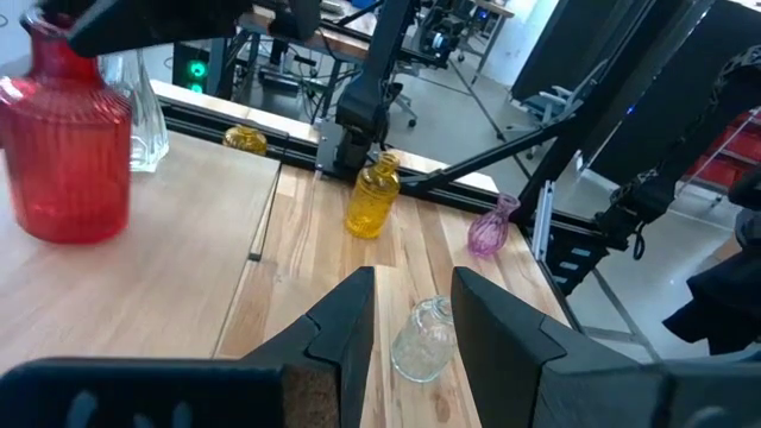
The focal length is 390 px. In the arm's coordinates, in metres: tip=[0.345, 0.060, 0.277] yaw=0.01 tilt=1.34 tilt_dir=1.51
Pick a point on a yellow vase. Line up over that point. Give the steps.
Yellow vase: pixel (376, 189)
Spot straight below the gripper: below the image
Offset right in the image ≈ 0.037 m
Offset up in the image ≈ 0.404 m
Image right, in the arm's axes = (cos(yaw), sin(yaw)) = (cos(0.01), sin(0.01)) = (1.000, 0.010)
Image up, in the arm's axes = (-sin(yaw), cos(yaw)) = (-0.010, 1.000)
Move = offset right × image right + offset up × image up = 0.037 × (1.000, 0.010) + 0.404 × (-0.010, 1.000) = (0.033, 0.404) m
New position = tip + move = (0.345, 0.060) + (0.033, 0.404) = (0.378, 0.464) m
Length of the move = √(0.033² + 0.404²) = 0.405 m
Lined up before moving (within 0.02 m)? 0.405 ≥ 0.02, so no
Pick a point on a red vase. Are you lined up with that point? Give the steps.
Red vase: pixel (64, 114)
Spot straight below the gripper: below the image
Offset right in the image ≈ -0.172 m
Offset up in the image ≈ 0.113 m
Image right, in the arm's axes = (cos(yaw), sin(yaw)) = (cos(0.01), sin(0.01)) = (1.000, 0.010)
Image up, in the arm's axes = (-sin(yaw), cos(yaw)) = (-0.010, 1.000)
Move = offset right × image right + offset up × image up = -0.172 × (1.000, 0.010) + 0.113 × (-0.010, 1.000) = (-0.173, 0.111) m
New position = tip + move = (0.345, 0.060) + (-0.173, 0.111) = (0.172, 0.171) m
Length of the move = √((-0.173)² + 0.111²) = 0.206 m
Lined up (within 0.02 m)? 0.206 ≥ 0.02, so no
